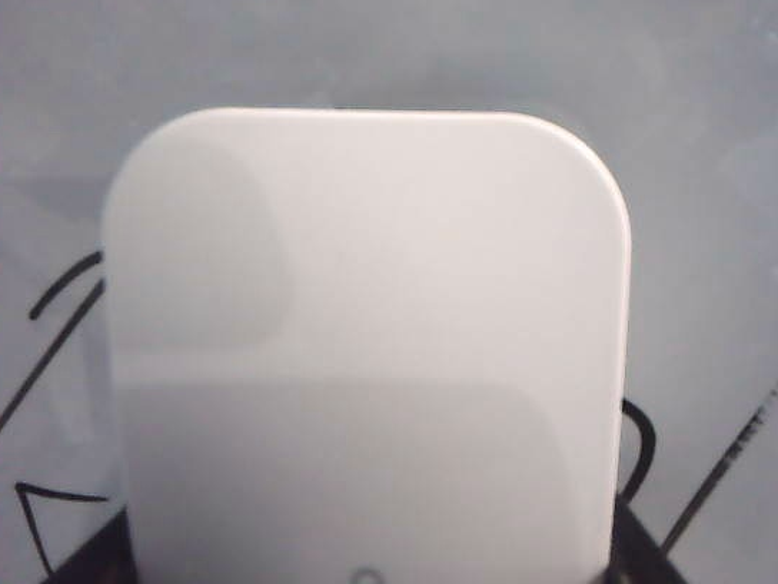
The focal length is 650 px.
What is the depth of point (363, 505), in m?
0.089
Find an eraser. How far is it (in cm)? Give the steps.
Pixel: (368, 342)
Edge pixels: (110, 346), (625, 346)
Span in the image = 625 - 110 = 515 px
True span ≈ 6.8 cm
Depth = focal length × true span / span in the image = 650 × 6.8 / 515 = 8.6 cm
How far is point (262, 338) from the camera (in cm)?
8.6
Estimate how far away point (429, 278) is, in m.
0.086
